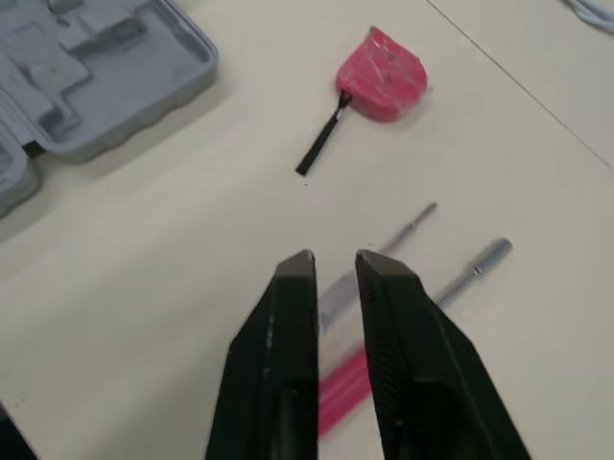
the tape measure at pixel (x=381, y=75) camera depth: 25.7 centimetres
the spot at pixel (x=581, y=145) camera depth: 27.8 centimetres
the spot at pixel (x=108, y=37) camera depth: 23.7 centimetres
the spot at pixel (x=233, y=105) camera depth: 24.7 centimetres
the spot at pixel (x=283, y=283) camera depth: 7.6 centimetres
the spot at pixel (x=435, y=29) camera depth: 29.2 centimetres
